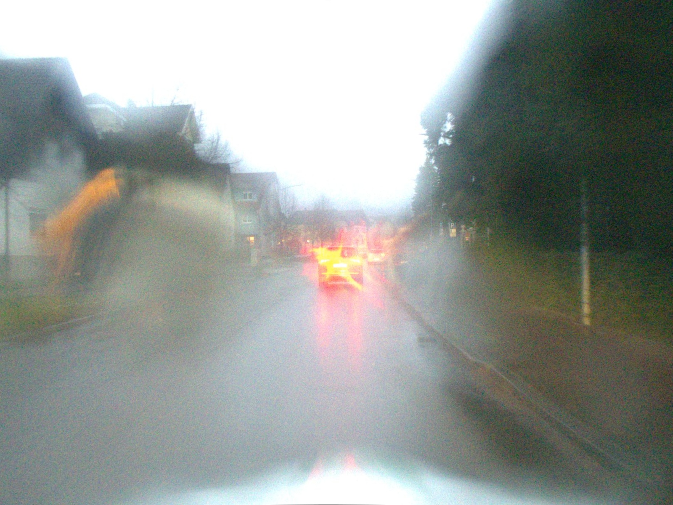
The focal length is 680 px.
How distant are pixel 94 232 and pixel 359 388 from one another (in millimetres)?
43012

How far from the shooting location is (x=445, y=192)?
63.0 feet

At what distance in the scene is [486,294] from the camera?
65.0ft

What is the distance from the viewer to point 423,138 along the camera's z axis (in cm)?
1914

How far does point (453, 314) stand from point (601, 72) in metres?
7.77

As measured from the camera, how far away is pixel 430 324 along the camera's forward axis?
46.2 ft

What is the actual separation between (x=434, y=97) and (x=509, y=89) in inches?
172

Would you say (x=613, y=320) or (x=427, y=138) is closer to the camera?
(x=613, y=320)

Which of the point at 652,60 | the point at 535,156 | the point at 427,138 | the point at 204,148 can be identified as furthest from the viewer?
the point at 204,148

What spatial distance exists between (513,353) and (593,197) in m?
5.57

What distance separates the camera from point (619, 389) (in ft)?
22.6

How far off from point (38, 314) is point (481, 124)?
10.0m

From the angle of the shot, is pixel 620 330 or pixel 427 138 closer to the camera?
pixel 620 330

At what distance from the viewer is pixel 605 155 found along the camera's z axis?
817 cm

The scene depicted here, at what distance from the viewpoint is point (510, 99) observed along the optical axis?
45.8ft

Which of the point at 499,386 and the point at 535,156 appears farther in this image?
the point at 535,156

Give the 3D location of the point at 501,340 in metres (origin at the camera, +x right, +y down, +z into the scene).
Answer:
(2.66, 1.35, 11.02)

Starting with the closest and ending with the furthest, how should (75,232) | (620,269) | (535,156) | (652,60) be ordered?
1. (652,60)
2. (620,269)
3. (535,156)
4. (75,232)

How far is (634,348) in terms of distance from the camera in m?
9.36

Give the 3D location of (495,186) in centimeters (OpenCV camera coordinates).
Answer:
(348, -138, 1496)

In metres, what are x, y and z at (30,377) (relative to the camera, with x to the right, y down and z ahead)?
(-3.64, 1.42, 8.02)

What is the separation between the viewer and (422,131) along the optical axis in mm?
19229

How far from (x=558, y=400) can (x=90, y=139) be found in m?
28.7
